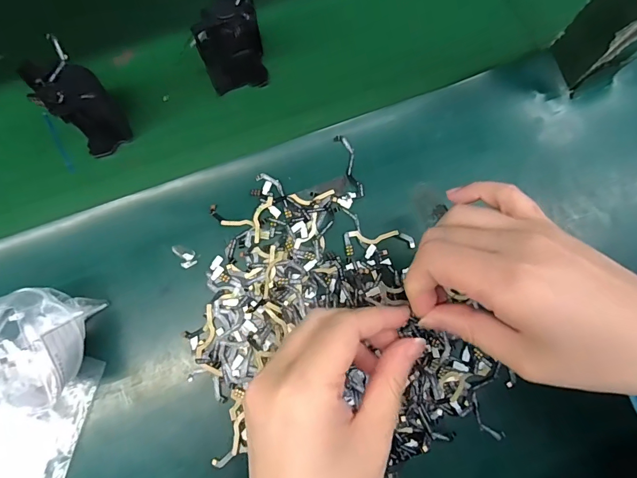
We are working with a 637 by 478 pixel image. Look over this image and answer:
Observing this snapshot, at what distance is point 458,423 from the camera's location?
296 millimetres

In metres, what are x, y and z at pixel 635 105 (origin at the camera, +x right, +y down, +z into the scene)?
(0.274, -0.117, 0.350)

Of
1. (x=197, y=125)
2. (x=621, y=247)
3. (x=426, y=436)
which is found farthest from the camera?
(x=197, y=125)

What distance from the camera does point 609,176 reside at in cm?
33.7

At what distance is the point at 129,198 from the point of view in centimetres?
30.7

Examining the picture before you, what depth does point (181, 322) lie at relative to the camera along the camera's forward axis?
0.976 feet

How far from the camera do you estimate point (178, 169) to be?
39.4 cm

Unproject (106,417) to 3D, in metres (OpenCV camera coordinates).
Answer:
(-0.148, 0.123, 0.286)

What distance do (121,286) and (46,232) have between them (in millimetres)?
69

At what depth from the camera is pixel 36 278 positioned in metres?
0.293

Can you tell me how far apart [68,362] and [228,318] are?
0.331 ft

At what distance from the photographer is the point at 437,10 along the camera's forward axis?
0.377 m

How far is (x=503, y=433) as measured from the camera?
29.3 cm

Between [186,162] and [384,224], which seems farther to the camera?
[186,162]

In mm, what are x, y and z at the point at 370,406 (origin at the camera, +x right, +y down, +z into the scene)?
(24, 79, 197)

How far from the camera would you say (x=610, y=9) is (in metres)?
0.276

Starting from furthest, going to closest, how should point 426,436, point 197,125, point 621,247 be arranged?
point 197,125, point 621,247, point 426,436

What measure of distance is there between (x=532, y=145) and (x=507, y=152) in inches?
0.89

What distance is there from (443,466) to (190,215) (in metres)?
0.259

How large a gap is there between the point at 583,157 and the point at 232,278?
0.302 m

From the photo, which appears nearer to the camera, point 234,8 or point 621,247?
point 234,8

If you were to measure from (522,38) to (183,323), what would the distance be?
0.374 m
